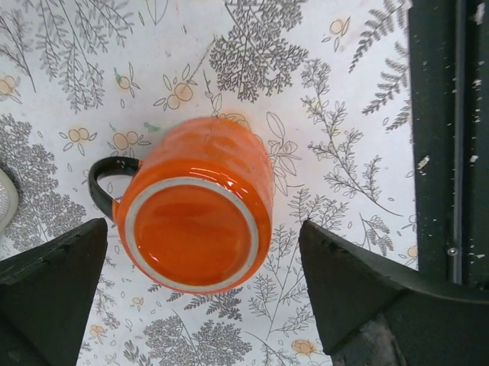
In the gripper's forward direction, the gap from the tips to the orange mug at 191,213 measures 13mm.
The lateral move that lines the hand up with the orange mug at 191,213 is 5mm left.
